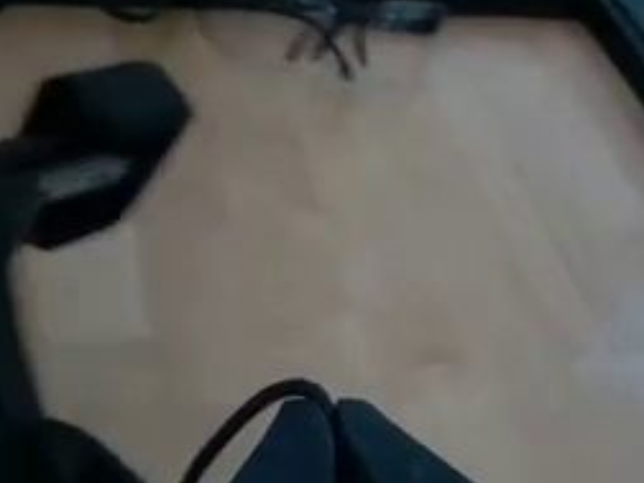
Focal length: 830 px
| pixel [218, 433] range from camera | 280 millimeters |
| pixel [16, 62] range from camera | 416 millimeters |
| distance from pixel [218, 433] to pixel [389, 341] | 94 millimeters |
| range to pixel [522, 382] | 346 millimeters |
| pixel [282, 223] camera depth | 379 millimeters |
